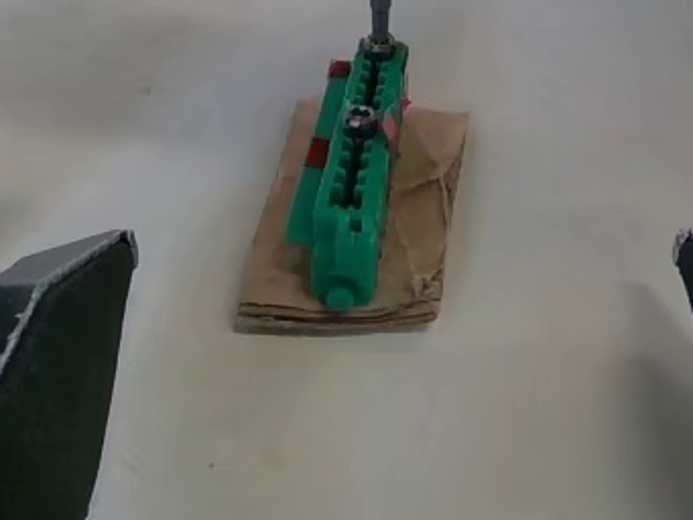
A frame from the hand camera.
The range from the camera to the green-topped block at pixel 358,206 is 107 mm.
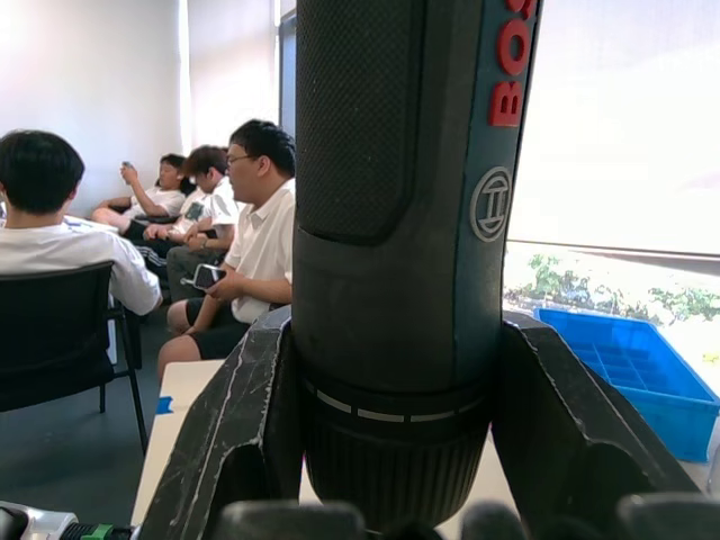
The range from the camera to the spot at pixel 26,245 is 1056 mm.
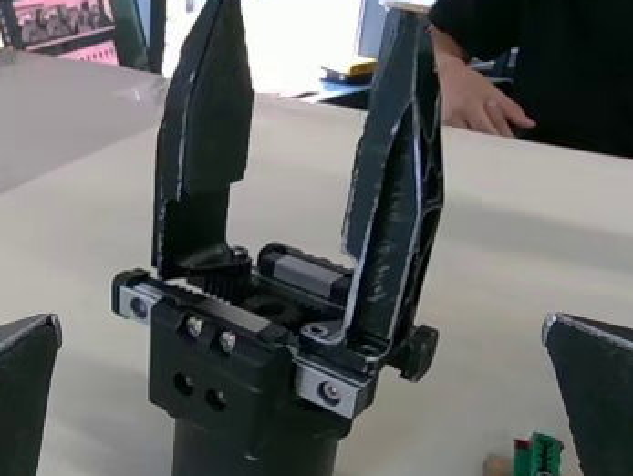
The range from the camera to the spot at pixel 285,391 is 164 mm.
